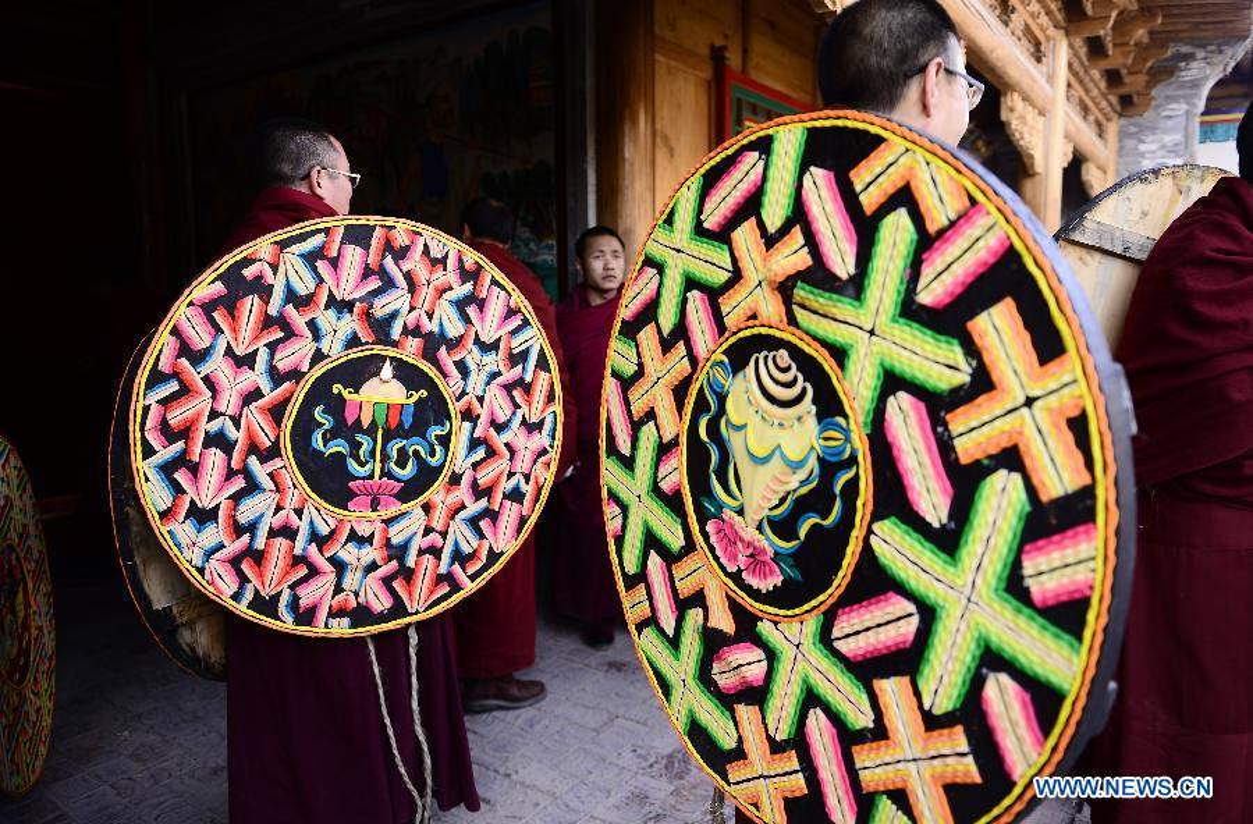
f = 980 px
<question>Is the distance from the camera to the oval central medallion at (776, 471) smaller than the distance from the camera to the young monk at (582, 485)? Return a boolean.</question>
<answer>true</answer>
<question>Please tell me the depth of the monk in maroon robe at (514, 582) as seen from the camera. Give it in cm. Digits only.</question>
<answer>341.1</answer>
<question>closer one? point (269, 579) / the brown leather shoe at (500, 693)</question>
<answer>point (269, 579)</answer>
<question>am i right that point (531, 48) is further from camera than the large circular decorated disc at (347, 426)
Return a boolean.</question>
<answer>true</answer>
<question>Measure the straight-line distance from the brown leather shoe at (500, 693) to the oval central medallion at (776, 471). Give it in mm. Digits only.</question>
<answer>2236</answer>
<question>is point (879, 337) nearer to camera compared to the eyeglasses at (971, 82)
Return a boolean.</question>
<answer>true</answer>
